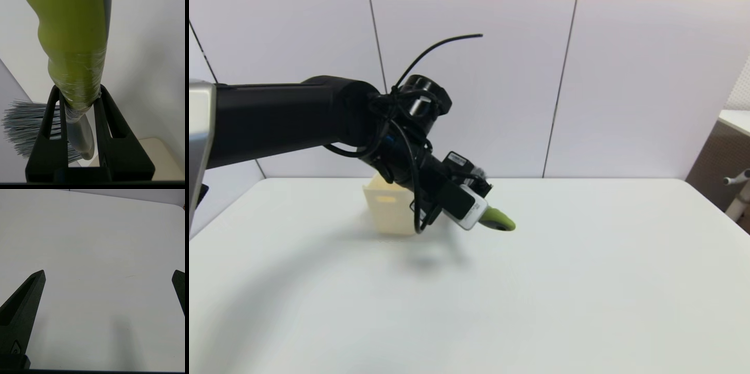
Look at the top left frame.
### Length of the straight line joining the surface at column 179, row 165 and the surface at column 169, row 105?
9.7 cm

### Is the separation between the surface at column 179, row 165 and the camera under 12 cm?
Nope

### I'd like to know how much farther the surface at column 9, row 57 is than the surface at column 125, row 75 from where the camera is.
13.0 cm

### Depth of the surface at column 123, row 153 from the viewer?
7.4 cm

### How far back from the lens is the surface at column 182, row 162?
25.0 cm

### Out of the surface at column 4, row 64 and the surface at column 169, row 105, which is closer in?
The surface at column 169, row 105

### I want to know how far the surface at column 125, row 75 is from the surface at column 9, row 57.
27.7 cm

